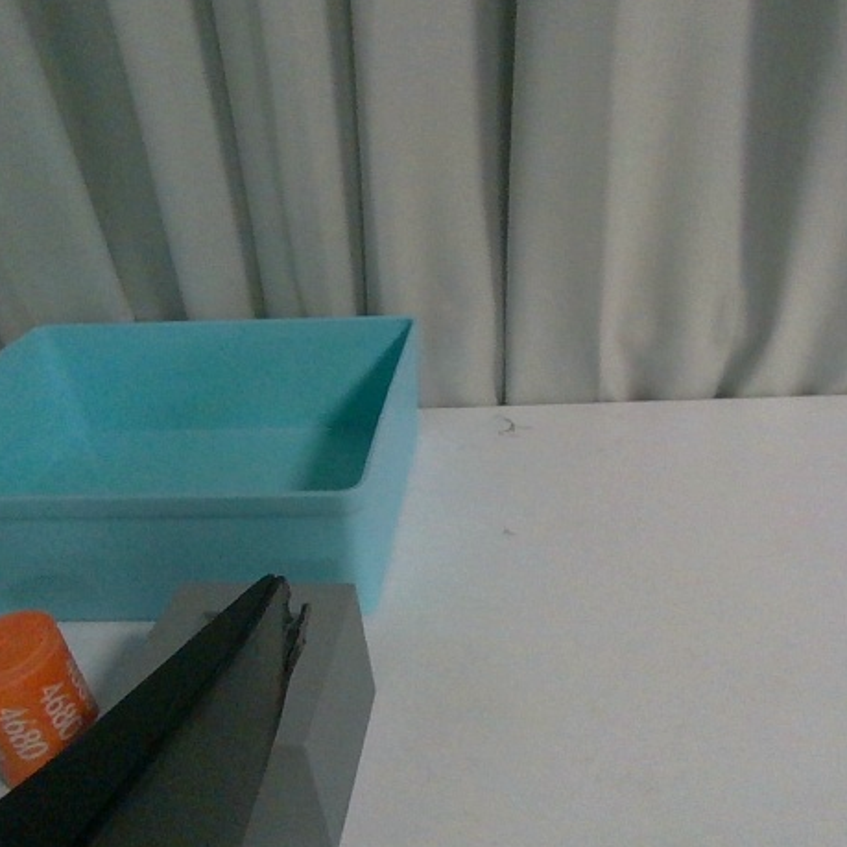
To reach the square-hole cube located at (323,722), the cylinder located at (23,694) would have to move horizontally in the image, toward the right.
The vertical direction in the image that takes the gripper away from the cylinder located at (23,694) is up.
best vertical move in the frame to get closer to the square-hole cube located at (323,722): down
